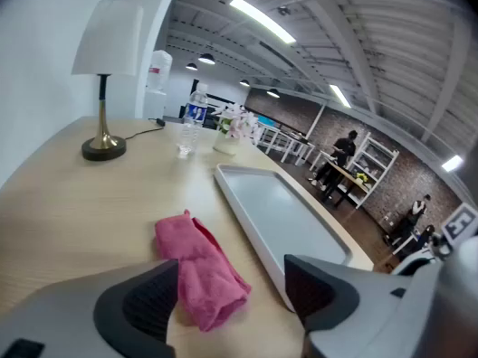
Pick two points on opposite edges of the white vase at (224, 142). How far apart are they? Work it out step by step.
Actual size ≈ 9.4 cm
Edges: (216, 140), (237, 147)
Size in pixels = √((237 - 216)² + (147 - 140)²) = 22 px
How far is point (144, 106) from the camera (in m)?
1.194
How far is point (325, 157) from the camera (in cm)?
393.1
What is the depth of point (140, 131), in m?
0.477
